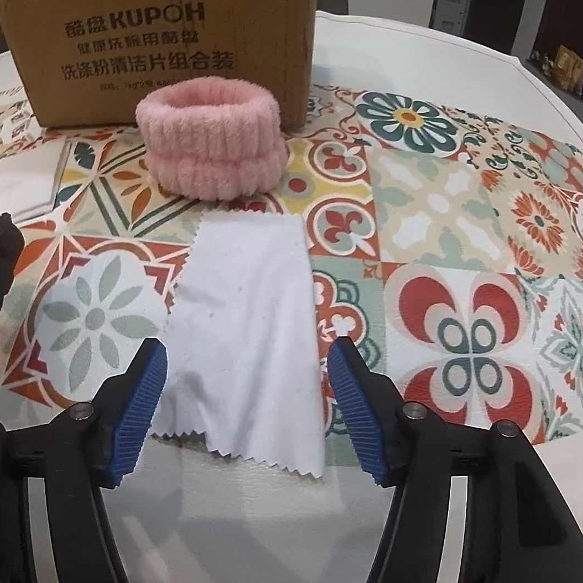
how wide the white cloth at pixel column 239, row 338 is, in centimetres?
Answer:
Approximately 6.5 cm
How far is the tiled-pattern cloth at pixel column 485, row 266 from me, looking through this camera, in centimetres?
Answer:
Approximately 15.7 cm
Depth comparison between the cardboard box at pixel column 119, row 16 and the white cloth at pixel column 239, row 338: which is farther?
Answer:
The cardboard box
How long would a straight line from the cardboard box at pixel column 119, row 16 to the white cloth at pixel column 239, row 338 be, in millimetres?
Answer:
Approximately 199 mm
